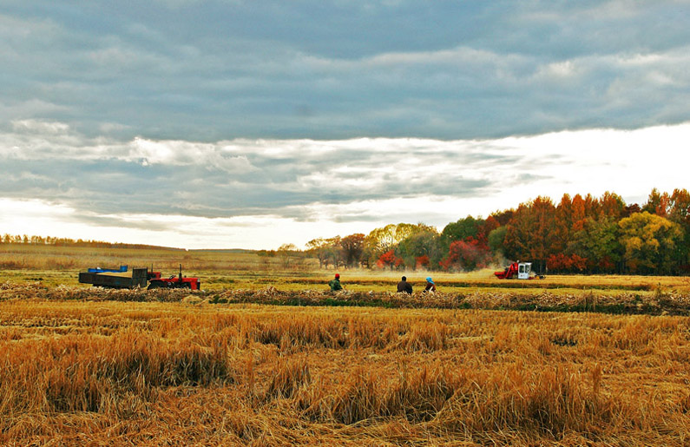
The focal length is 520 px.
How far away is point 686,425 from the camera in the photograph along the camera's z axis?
6.74 m

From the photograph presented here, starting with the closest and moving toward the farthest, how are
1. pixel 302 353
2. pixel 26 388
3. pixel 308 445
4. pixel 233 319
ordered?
pixel 308 445 < pixel 26 388 < pixel 302 353 < pixel 233 319

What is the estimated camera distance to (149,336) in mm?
11312

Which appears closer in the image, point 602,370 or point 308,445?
point 308,445

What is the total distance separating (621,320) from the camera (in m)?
18.3

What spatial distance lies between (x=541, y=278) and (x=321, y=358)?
50218mm

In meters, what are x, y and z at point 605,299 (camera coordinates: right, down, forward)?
(13.32, 3.91, 26.41)

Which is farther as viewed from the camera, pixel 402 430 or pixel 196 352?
pixel 196 352

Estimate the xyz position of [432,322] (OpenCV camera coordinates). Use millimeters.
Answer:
(2913, 3288, 17156)

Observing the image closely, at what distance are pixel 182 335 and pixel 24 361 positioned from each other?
4092mm

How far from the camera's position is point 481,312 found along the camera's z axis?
71.4ft

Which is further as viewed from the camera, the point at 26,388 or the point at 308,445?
the point at 26,388

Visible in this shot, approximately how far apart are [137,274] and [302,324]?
20.7 metres

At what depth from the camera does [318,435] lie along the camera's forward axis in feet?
21.7

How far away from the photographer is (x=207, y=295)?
29188 mm

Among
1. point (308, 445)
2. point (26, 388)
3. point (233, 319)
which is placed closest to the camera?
point (308, 445)

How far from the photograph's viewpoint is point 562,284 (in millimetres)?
46500

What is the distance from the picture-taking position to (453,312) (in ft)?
71.3

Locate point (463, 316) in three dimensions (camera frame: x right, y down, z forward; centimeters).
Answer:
(450, 354, 1970)

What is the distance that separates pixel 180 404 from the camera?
7.96m

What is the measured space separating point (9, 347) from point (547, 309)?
2252 cm

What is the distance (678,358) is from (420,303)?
45.5 ft

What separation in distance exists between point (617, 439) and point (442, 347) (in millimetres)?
7068
